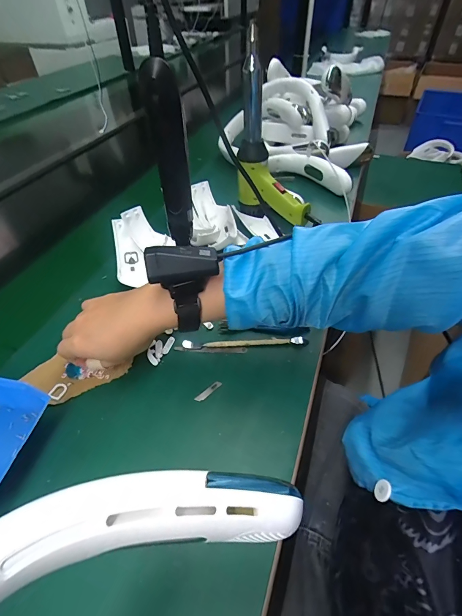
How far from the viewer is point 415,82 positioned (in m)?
1.19

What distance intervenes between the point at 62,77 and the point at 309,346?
1419 millimetres

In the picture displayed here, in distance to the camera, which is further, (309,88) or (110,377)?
(309,88)

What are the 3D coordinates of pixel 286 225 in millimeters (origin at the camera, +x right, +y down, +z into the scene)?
(101, -149, 588)

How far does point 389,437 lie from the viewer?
1.141 ft

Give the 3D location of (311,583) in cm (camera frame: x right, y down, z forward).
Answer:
(9.3, 31.8, 37.3)

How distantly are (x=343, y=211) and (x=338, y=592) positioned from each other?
22.71 inches

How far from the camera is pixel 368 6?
1412mm

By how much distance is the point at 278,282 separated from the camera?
315 mm

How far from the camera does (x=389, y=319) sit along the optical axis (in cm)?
30.2

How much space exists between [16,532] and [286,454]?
0.914 ft

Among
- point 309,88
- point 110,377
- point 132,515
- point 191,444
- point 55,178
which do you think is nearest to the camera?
point 132,515

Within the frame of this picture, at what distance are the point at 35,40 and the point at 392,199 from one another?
6.915ft

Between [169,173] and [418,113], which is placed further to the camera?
[418,113]

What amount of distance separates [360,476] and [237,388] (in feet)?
0.55

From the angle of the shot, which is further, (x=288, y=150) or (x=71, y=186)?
(x=71, y=186)

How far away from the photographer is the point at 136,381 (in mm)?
405

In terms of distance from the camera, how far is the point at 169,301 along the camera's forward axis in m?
0.33

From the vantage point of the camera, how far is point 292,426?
0.37 metres

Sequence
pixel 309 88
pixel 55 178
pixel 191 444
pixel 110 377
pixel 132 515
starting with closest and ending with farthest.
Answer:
pixel 132 515, pixel 191 444, pixel 110 377, pixel 309 88, pixel 55 178

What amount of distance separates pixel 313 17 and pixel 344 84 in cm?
71.8

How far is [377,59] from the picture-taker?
911mm

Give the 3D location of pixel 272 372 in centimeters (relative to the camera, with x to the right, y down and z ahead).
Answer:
(5.4, 8.4, 42.0)
